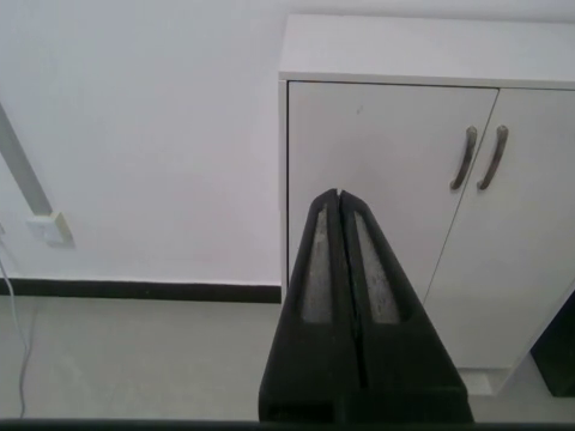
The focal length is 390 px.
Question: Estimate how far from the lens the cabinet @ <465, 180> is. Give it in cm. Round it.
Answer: 48 centimetres

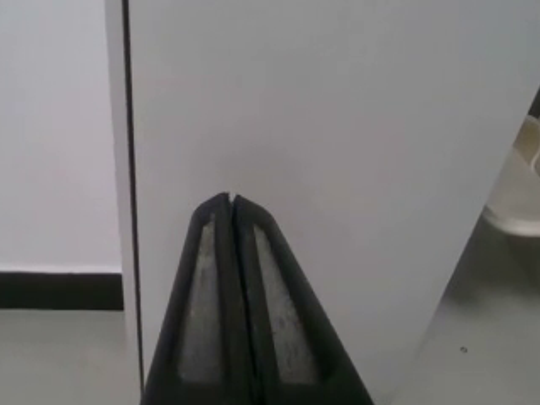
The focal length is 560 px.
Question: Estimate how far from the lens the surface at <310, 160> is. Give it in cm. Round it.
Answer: 34 centimetres

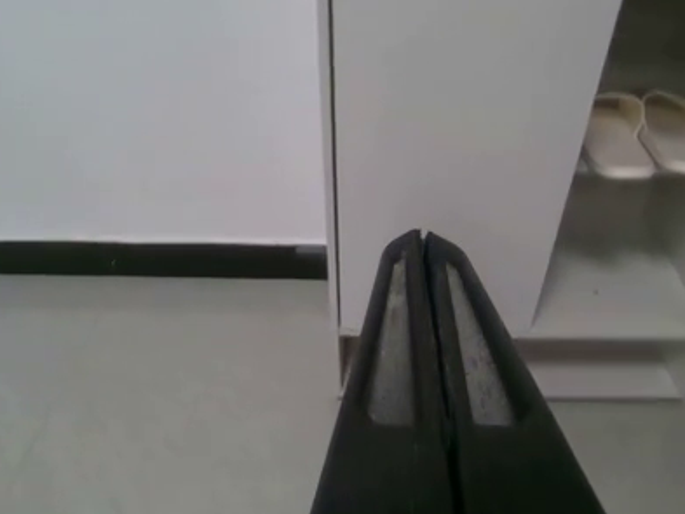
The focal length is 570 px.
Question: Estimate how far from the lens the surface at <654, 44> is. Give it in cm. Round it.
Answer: 71 centimetres

